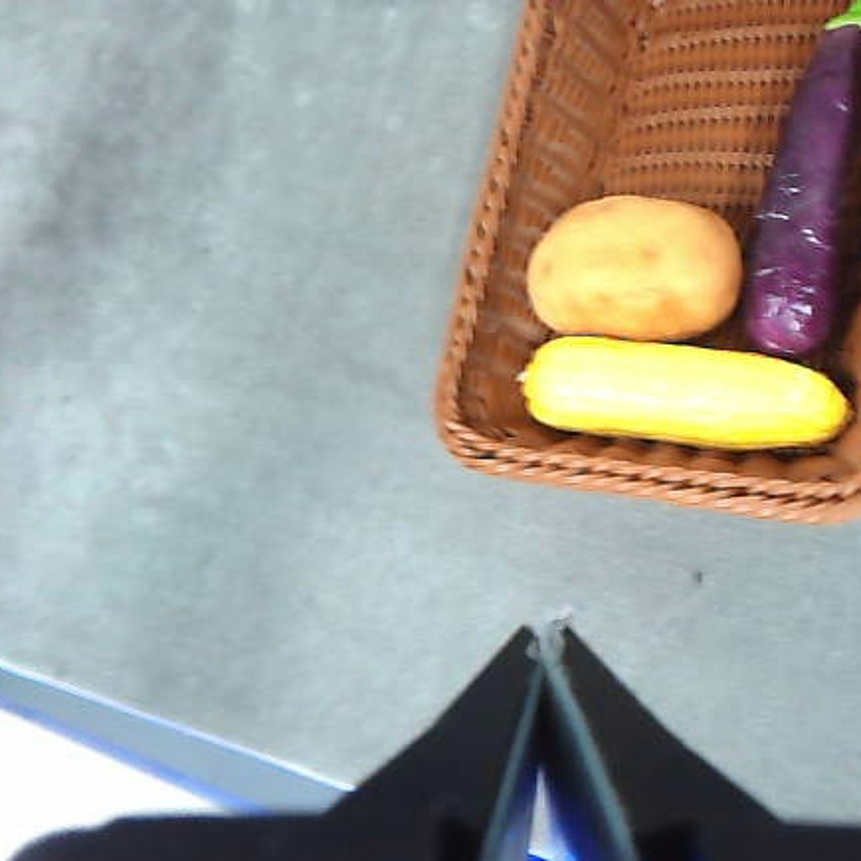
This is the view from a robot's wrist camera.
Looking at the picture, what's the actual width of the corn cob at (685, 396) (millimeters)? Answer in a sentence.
The real width of the corn cob at (685, 396) is roughly 39 mm.

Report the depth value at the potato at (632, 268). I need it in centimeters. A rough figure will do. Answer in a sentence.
From the viewpoint of this photo, the potato at (632, 268) is 35 cm away.

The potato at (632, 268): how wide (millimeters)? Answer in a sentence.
The real width of the potato at (632, 268) is roughly 56 mm.

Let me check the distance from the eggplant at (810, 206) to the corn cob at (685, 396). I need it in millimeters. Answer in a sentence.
In the real scene, the eggplant at (810, 206) and the corn cob at (685, 396) are separated by 88 mm, point to point.

